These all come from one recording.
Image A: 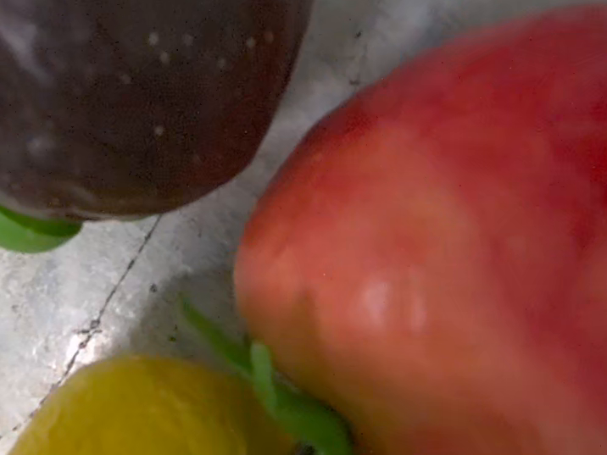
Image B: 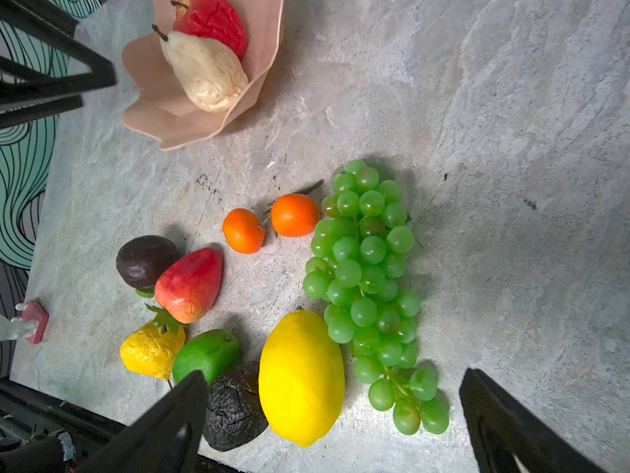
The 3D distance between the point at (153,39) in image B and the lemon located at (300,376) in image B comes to 423 millimetres.
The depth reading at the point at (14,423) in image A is 118 millimetres.
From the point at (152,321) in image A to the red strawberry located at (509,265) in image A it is 73 millimetres.
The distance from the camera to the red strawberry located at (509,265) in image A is 62 millimetres.
